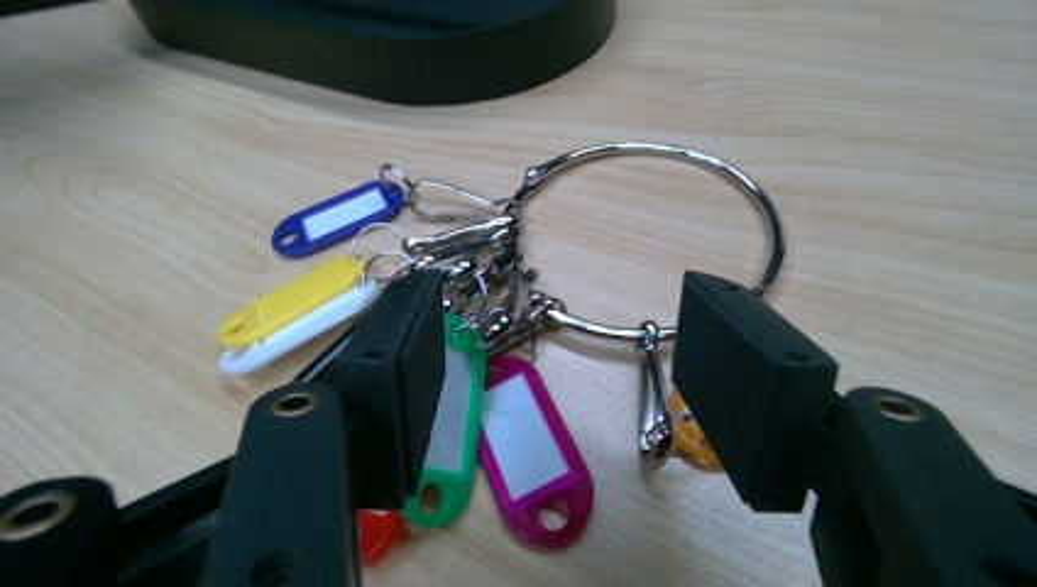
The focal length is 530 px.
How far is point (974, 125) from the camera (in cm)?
18.7
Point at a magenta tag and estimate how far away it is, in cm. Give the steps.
Location: (539, 475)
Edges: (487, 376), (571, 544)
Size in the image = √((571 - 487)² + (544 - 376)²) = 188 px
True size ≈ 4.4 cm
Depth = focal length · true size / size in the image = 530 · 4.4 / 188 = 12.4 cm
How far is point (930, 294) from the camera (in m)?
0.146
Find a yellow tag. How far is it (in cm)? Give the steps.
Location: (333, 277)
Edges: (220, 340), (362, 263)
Size in the image = √((362 - 220)² + (340 - 263)²) = 162 px
True size ≈ 4.5 cm
Depth = focal length · true size / size in the image = 530 · 4.5 / 162 = 14.7 cm
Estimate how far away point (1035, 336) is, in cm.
13.6
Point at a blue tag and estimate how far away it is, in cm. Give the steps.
Location: (319, 226)
Edges: (273, 246), (403, 190)
Size in the image = √((403 - 273)² + (246 - 190)²) = 142 px
True size ≈ 4.8 cm
Depth = focal length · true size / size in the image = 530 · 4.8 / 142 = 17.9 cm
